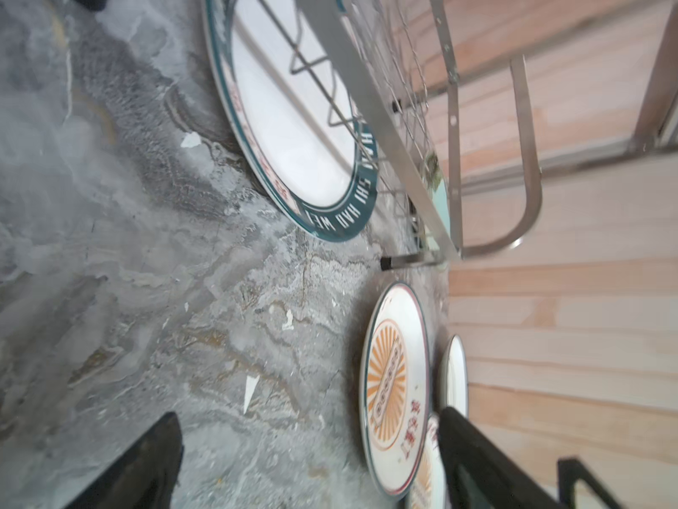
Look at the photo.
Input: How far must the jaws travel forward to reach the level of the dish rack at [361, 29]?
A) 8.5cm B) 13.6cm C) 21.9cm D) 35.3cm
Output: D
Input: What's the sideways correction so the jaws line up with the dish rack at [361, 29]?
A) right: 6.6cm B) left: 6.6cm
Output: A
